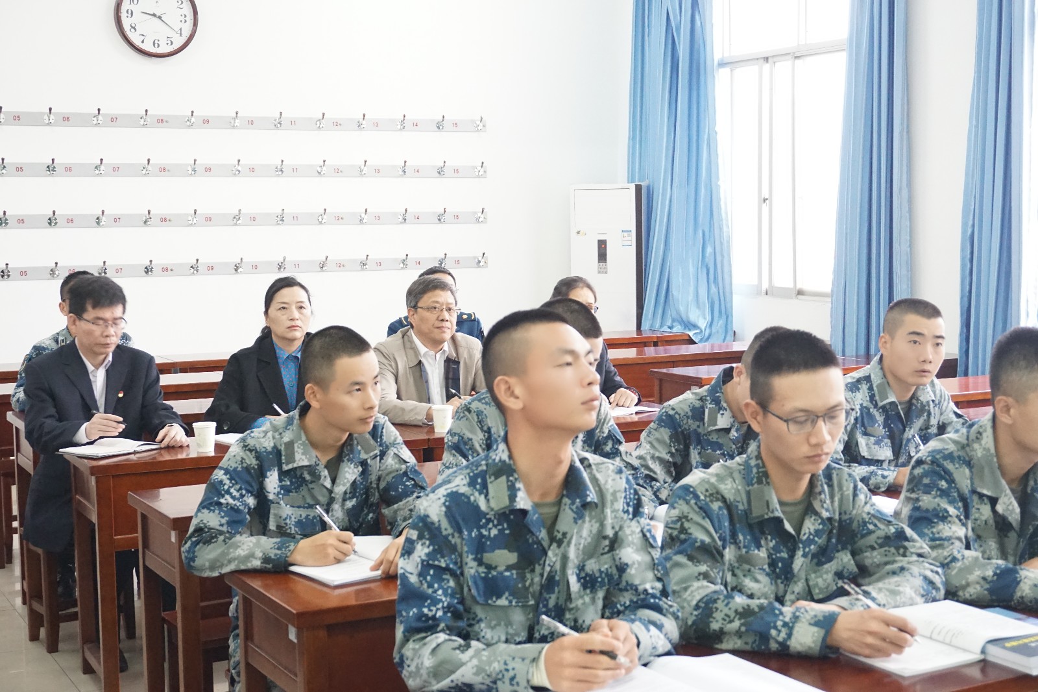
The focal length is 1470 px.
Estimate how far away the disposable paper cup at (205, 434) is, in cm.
483.6
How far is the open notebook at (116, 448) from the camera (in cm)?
502.5
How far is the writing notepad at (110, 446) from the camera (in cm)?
502.5
